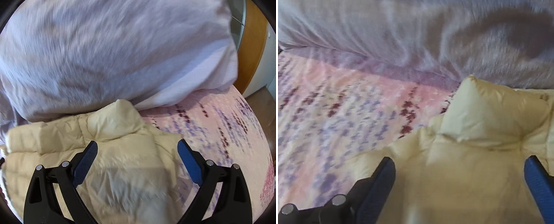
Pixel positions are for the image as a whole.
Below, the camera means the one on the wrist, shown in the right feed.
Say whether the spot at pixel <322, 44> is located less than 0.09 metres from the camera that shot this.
no
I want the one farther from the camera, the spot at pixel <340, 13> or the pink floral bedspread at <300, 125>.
pink floral bedspread at <300, 125>
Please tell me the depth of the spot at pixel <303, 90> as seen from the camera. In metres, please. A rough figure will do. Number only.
0.23
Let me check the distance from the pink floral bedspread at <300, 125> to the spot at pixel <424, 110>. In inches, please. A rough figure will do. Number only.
6
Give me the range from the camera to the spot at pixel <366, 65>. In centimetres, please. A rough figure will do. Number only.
24
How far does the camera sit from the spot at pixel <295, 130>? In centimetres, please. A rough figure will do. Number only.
20
